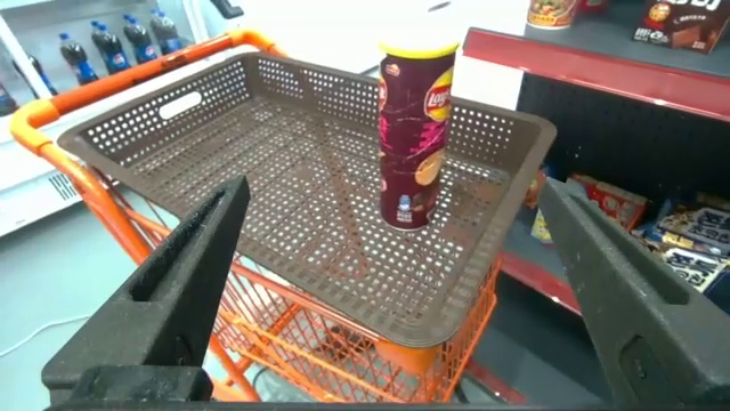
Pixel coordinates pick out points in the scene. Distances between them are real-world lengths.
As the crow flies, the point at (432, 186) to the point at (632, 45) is 376 millimetres.
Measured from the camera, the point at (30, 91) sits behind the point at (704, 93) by 937 millimetres.
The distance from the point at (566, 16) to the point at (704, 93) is 219 millimetres.
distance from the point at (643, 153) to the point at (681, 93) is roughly 291 millimetres
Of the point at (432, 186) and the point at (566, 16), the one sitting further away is the point at (566, 16).
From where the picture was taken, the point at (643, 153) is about 707 millimetres away.
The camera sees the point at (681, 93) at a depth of 455 millimetres.
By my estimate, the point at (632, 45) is 525 millimetres from the camera.
